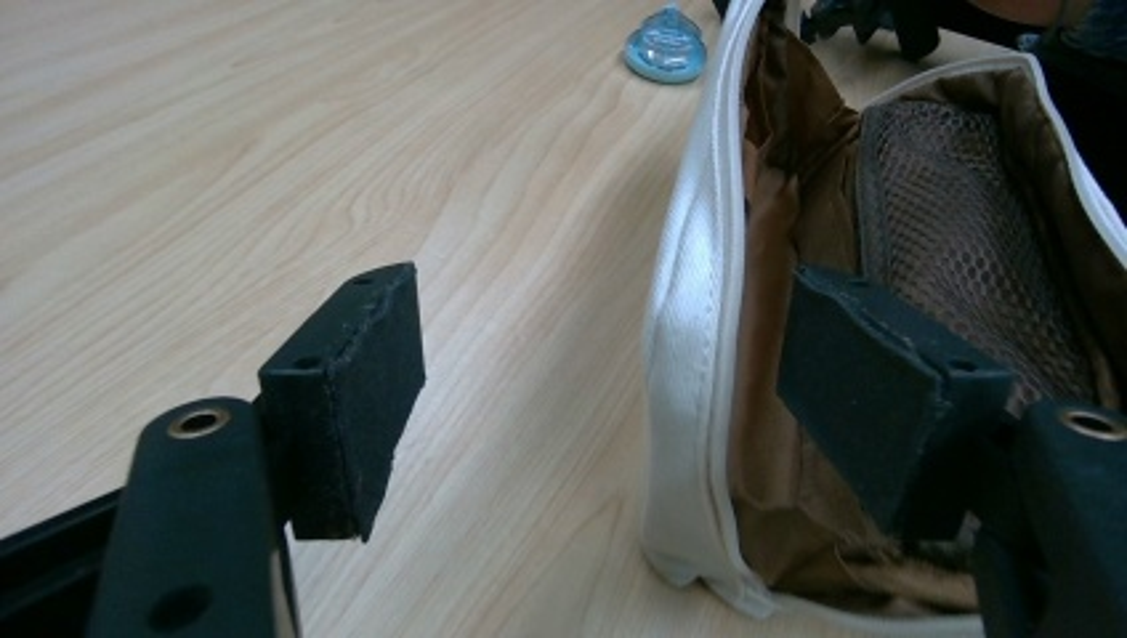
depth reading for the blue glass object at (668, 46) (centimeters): 35
